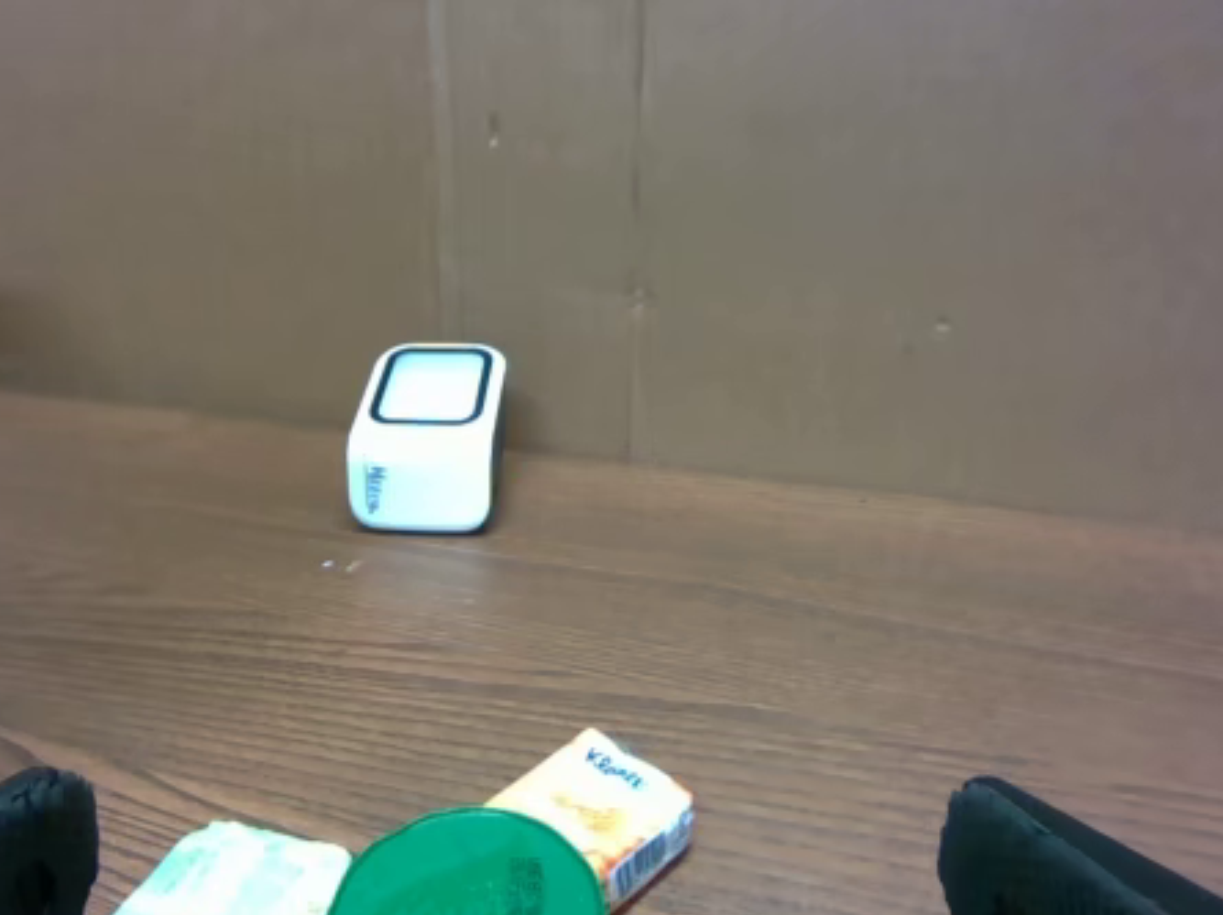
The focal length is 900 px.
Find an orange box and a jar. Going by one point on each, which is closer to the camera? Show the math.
Orange box: pixel (595, 809), depth ≈ 31.2 cm
Jar: pixel (468, 902), depth ≈ 20.8 cm
Compare the depths: 20.8 < 31.2
Closer: jar
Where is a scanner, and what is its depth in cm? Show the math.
Pixel: (432, 435)
Edge pixels: (350, 431), (498, 444)
Size in the image = √((498 - 350)² + (444 - 431)²) = 149 px
Physical size ≈ 9.2 cm
Depth = focal length · physical size / size in the image = 900 · 9.2 / 149 = 55.6 cm
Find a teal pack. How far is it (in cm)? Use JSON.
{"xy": [212, 902], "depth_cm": 27.9}
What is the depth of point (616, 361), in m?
0.629
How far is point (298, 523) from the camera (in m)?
0.575
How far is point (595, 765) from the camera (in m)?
0.331
